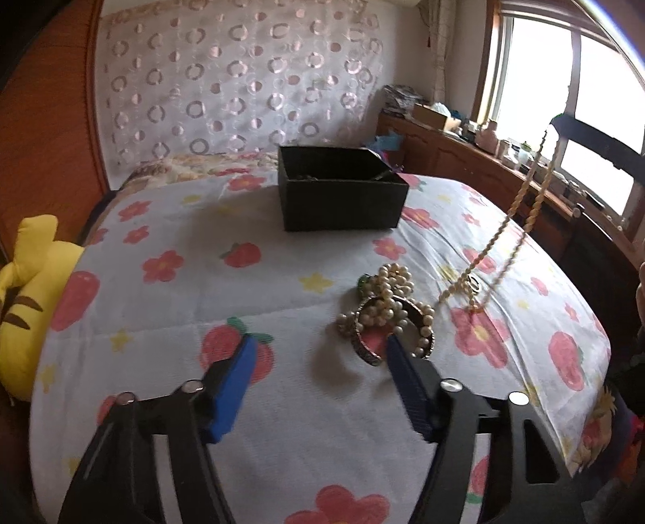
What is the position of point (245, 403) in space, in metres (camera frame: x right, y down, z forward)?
(-0.044, 0.074, 0.123)

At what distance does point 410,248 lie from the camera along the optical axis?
249mm

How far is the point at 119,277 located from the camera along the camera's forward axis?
0.576 ft

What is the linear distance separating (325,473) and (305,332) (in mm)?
93

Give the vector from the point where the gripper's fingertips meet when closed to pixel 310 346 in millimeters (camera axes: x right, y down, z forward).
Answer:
(-7, 13, 26)

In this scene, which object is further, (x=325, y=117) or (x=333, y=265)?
(x=325, y=117)

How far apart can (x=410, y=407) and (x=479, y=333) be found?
13.9 cm

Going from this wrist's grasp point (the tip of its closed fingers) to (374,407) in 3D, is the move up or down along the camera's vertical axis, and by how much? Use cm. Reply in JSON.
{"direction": "down", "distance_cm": 4.4}

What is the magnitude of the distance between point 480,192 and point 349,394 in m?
1.539

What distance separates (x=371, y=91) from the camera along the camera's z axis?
5.559ft

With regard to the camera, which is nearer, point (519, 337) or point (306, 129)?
point (519, 337)

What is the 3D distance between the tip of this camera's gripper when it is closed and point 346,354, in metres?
0.034

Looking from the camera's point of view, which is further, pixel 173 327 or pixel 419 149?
pixel 419 149

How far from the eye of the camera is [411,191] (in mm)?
366

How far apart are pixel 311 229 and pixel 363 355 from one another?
0.143m

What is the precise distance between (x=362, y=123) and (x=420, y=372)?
230.4 centimetres

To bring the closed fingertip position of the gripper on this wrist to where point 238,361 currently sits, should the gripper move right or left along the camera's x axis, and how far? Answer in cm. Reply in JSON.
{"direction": "left", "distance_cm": 3.3}

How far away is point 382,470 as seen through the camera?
101mm

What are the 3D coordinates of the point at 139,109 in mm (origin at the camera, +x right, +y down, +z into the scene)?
(-1386, -1249, 1168)

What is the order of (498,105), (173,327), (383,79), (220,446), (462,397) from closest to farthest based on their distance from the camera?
(462,397) → (220,446) → (173,327) → (498,105) → (383,79)

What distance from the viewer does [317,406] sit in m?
0.128

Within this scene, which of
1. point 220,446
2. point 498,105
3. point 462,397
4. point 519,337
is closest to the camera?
point 462,397

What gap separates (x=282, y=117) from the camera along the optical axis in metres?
1.692

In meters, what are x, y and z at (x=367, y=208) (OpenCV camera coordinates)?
(0.046, -0.066, 0.243)

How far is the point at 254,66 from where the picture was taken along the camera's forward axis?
51.74 inches

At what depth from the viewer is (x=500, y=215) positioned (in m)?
0.371

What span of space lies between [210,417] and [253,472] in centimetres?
6.6
